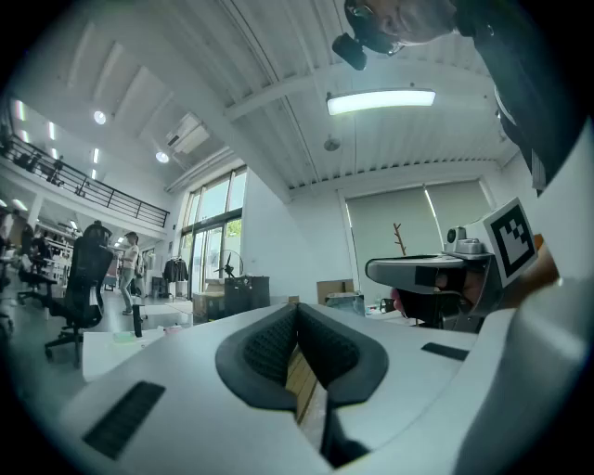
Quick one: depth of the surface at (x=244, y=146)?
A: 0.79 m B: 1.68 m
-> B
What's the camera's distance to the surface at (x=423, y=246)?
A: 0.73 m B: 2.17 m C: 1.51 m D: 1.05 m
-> B
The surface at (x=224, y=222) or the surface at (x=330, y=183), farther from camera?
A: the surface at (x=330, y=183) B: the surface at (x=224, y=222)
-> B
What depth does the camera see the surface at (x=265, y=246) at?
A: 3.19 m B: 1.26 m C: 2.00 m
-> A
